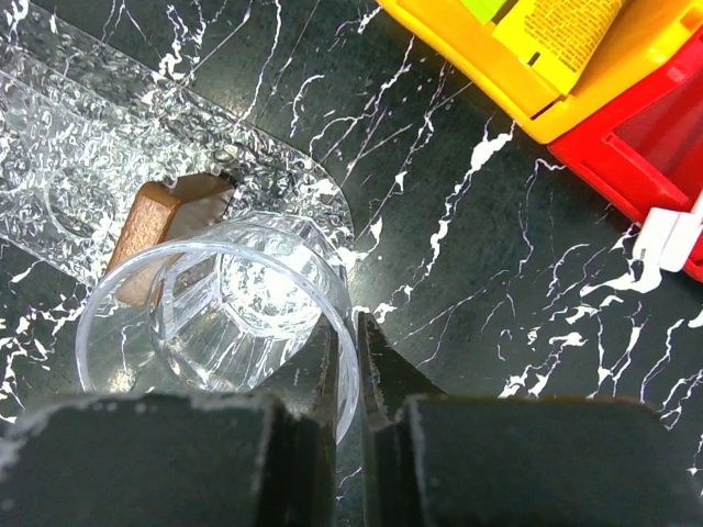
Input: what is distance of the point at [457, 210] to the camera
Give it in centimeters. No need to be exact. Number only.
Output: 27
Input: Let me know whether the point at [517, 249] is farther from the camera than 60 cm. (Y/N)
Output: N
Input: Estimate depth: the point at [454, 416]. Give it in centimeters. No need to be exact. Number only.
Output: 4
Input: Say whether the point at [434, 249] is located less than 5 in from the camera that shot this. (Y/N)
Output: N
